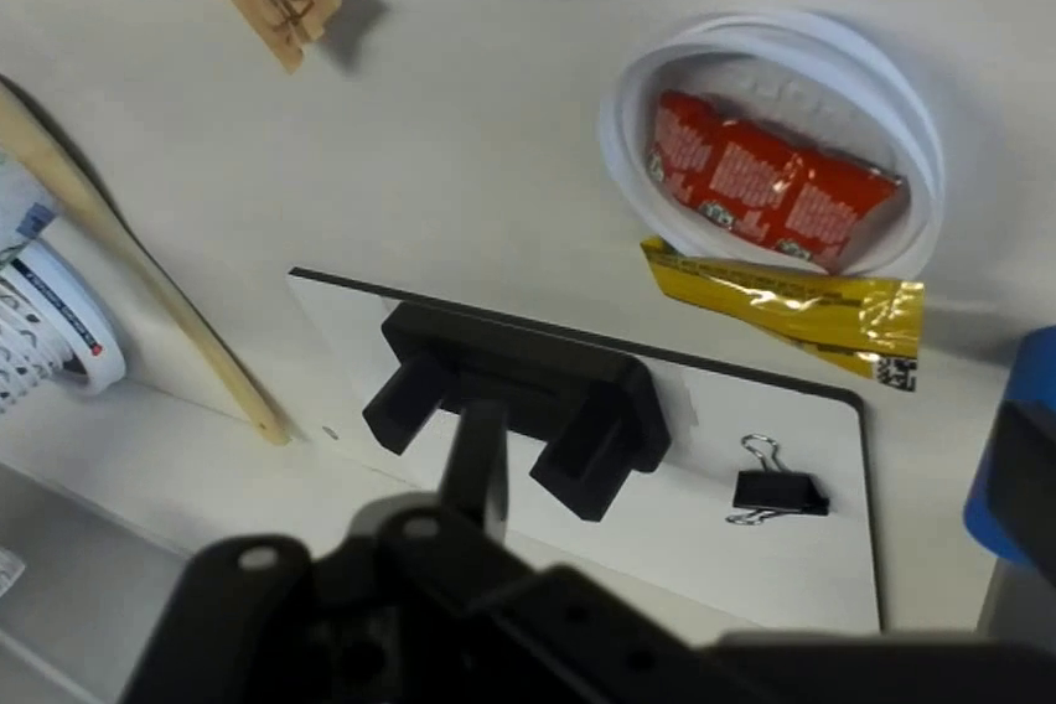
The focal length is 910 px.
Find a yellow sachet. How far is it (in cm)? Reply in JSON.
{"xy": [816, 310], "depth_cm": 25.9}
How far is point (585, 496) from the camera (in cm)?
36.8
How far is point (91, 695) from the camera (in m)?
0.588
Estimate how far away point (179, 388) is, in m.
0.748
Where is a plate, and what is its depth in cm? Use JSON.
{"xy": [798, 93], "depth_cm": 22.6}
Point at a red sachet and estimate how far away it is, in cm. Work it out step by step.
Position in the image: (766, 181)
Edges: (649, 139), (877, 232)
Size in pixels = √((877 - 649)² + (232 - 139)²) = 246 px
Real size ≈ 6.7 cm
Depth = focal length × real size / size in pixels = 910 × 6.7 / 246 = 24.8 cm
